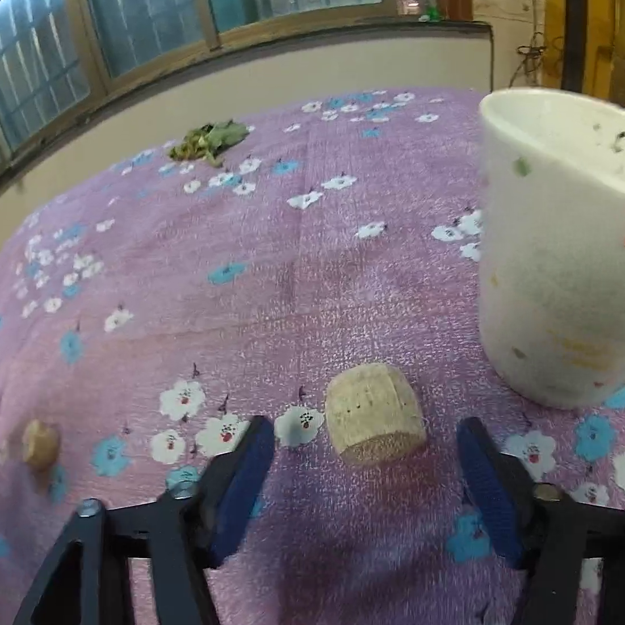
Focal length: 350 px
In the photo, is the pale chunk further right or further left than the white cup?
left
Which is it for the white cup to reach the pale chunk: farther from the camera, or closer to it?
farther
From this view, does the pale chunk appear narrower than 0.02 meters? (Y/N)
N
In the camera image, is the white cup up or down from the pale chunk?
up
